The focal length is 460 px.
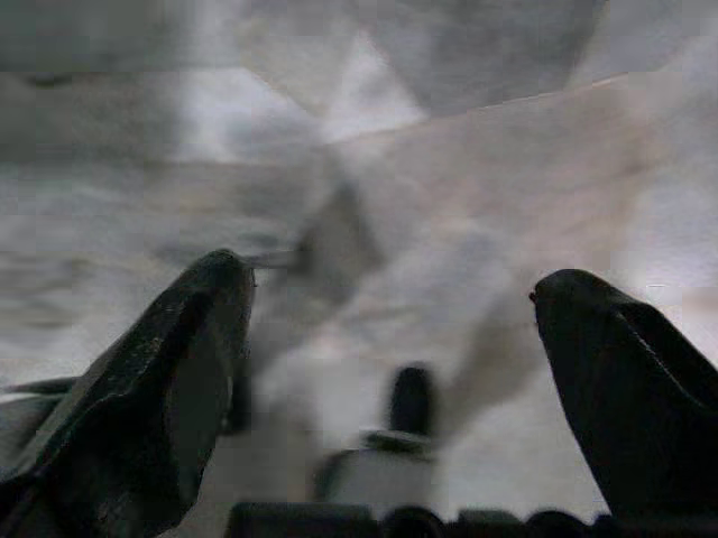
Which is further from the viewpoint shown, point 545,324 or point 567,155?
point 567,155

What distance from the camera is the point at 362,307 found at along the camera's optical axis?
65.7 centimetres

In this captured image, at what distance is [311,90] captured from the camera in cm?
67.9

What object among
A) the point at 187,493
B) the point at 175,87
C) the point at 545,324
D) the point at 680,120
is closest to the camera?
the point at 187,493

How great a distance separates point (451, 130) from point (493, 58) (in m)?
0.112

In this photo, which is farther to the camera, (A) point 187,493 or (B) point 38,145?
(B) point 38,145

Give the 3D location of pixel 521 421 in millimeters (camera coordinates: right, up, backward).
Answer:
(220, -220, -619)

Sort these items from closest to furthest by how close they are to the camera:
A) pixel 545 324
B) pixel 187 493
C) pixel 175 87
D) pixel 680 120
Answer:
pixel 187 493 < pixel 545 324 < pixel 680 120 < pixel 175 87

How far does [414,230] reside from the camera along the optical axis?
0.646 metres

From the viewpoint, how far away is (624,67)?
23.61 inches

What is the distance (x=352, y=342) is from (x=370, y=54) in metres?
0.419

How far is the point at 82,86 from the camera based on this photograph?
857mm

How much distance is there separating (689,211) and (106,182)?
3.049ft

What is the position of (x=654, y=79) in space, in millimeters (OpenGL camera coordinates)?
(385, 238, -594)

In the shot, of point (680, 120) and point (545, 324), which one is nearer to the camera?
point (545, 324)

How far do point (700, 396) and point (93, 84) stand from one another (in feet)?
3.364

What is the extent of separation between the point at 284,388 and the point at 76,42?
30.02 inches

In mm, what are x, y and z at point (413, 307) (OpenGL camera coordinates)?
(76, -65, -645)

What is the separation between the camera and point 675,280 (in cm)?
59.2

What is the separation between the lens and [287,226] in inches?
26.80

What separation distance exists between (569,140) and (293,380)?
1.684 feet

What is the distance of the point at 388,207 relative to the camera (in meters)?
0.652

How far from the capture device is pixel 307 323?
67.0 centimetres
